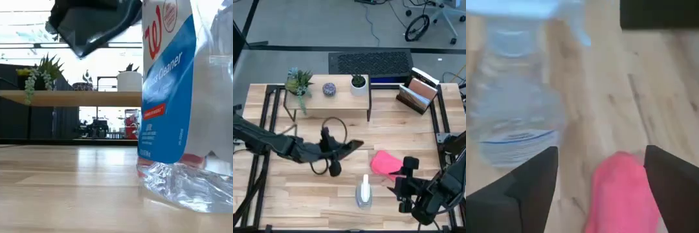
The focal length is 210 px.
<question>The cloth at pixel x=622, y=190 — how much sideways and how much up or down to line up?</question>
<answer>The offset is 45 mm right and 136 mm down.</answer>
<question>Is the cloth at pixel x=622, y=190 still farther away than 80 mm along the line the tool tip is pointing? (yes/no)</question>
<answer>Yes.</answer>
